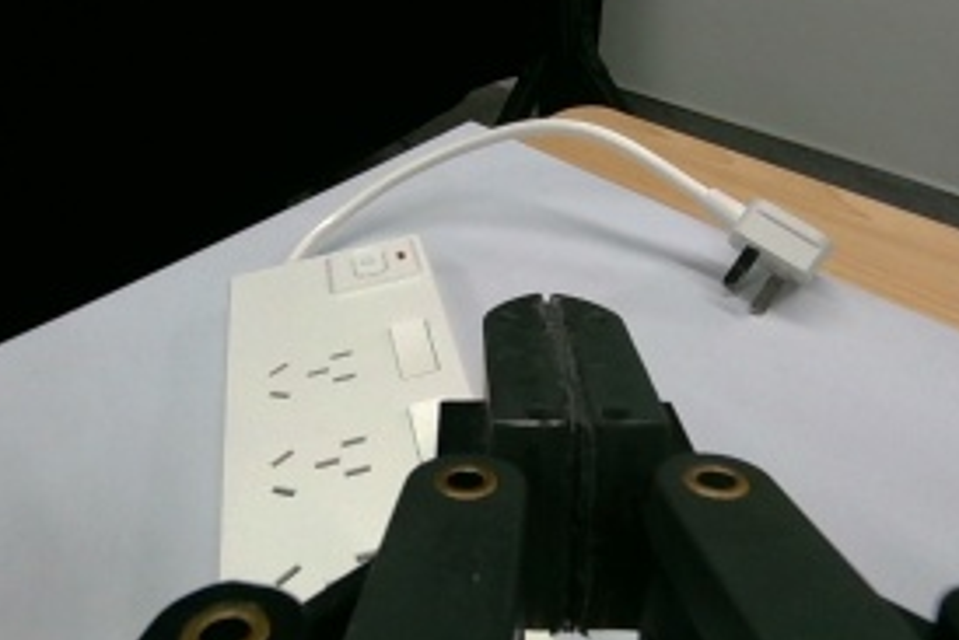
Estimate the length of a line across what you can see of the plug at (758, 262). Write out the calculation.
Real size ~ 3.8 cm
Edges: (733, 287), (800, 221)
Apparent size = sqrt((800 - 733)**2 + (287 - 221)**2) = 94 px
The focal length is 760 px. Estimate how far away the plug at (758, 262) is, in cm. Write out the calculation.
Distance from the camera = focal length * real size / apparent size = 760 * 3.8 / 94 = 30.7 cm
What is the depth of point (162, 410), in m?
0.306
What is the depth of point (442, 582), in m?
0.059
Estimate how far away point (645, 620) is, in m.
0.080
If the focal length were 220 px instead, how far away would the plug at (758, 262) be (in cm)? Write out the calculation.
Distance from the camera = focal length * real size / apparent size = 220 * 3.8 / 94 = 8.9 cm
